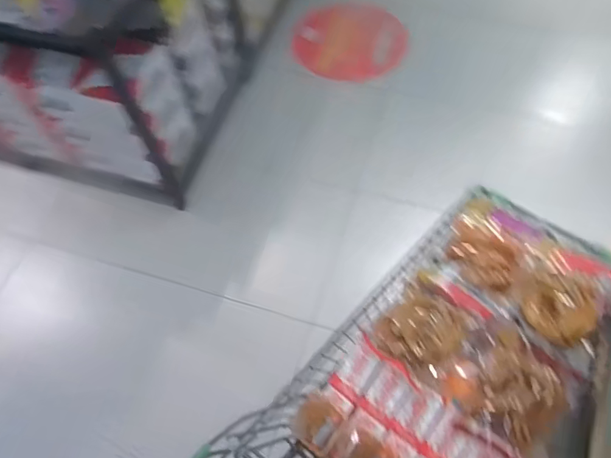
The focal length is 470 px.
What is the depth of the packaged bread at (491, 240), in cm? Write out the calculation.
Opposite edges: (456, 214), (513, 281)
True span ~ 18.3 cm
Apparent span = sqrt((513 - 456)**2 + (281 - 214)**2) = 88 px
Distance = focal length * true span / apparent span = 470 * 18.3 / 88 = 97.7 cm
